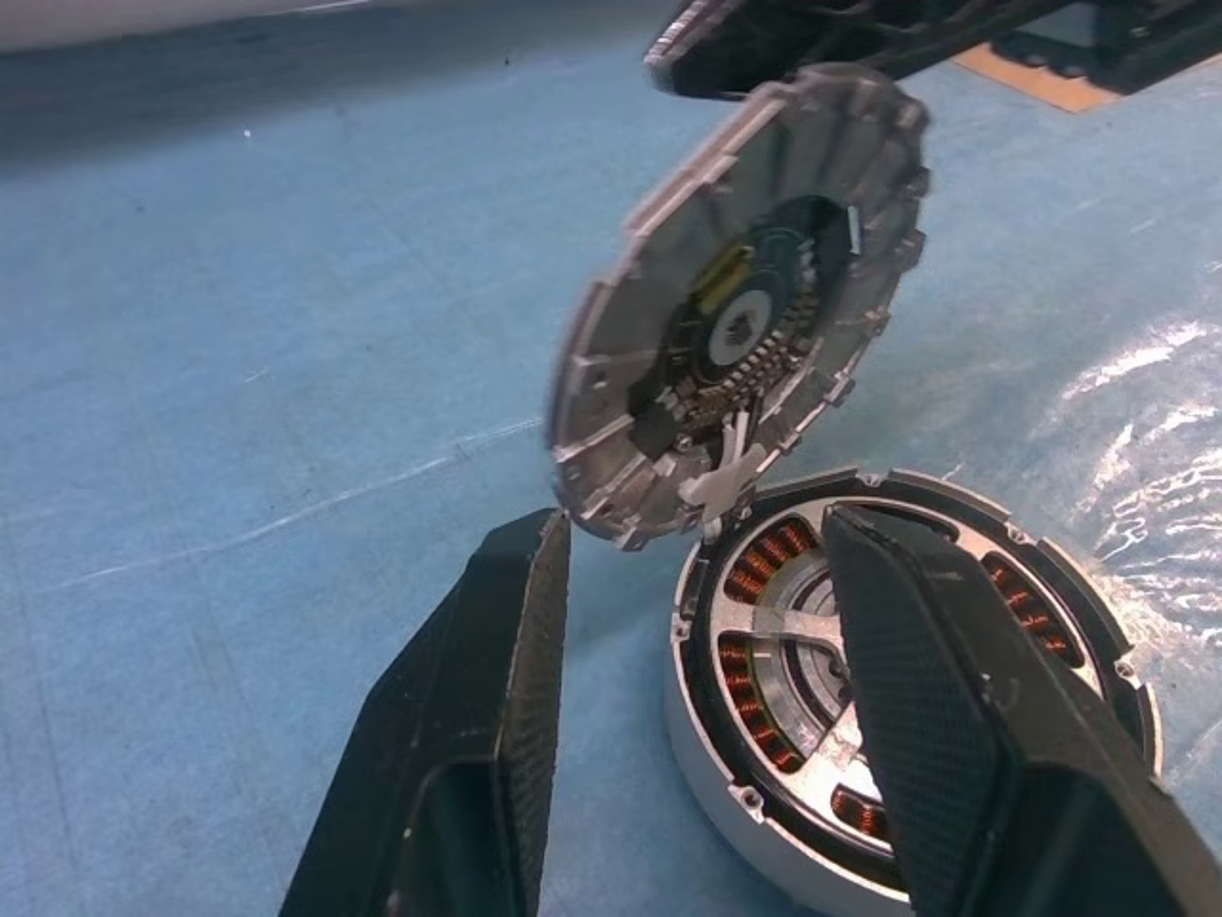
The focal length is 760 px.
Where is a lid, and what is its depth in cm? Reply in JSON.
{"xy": [739, 310], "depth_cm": 13.6}
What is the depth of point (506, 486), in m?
0.21
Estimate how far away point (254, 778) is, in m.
0.16
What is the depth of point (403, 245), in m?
0.29
